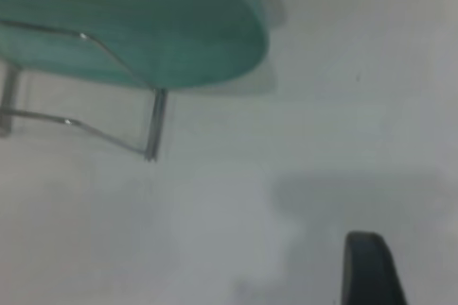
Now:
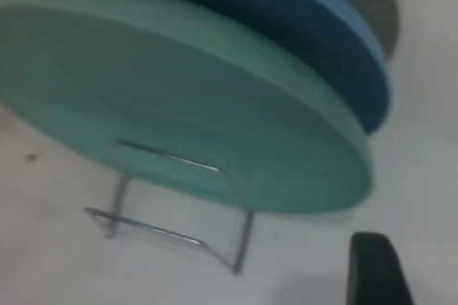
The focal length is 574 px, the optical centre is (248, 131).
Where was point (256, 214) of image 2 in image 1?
[169, 93]
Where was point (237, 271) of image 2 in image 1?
[152, 157]
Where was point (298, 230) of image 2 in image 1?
[217, 106]
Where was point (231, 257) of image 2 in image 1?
[144, 142]
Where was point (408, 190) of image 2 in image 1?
[335, 48]
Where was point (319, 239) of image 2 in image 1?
[240, 113]
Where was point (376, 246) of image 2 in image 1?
on the gripper
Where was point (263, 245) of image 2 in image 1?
[179, 127]
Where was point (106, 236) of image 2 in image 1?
out of view
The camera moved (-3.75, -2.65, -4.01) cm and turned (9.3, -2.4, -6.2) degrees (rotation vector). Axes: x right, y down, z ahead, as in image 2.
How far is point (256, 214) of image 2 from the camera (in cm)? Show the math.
Same point in image 1: (169, 93)
Lens distortion: small
With the camera's turn undone = (169, 93) rotated by (-9.3, 2.4, 6.2) degrees = (193, 179)
Disparity in x = 193 − 256 = -63 px
Pixels from centre = 193 − 248 = -55 px
Depth = (focal length × move right − pixels from centre × move ahead) / disparity = (574 × (-3.75) − (-55) × (-4.01)) / (-63) = (-2152.5 − 220.55) / (-63) = -2373.05 / (-63) = 37.7 cm
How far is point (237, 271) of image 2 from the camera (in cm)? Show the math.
Same point in image 1: (152, 157)
Lens distortion: small
With the camera's turn undone = (152, 157) rotated by (-9.3, 2.4, 6.2) degrees = (168, 242)
Disparity in x = 168 − 237 = -69 px
Pixels from centre = 168 − 248 = -80 px
Depth = (focal length × move right − pixels from centre × move ahead) / disparity = (574 × (-3.75) − (-80) × (-4.01)) / (-69) = (-2152.5 − 320.8) / (-69) = -2473.3 / (-69) = 35.8 cm
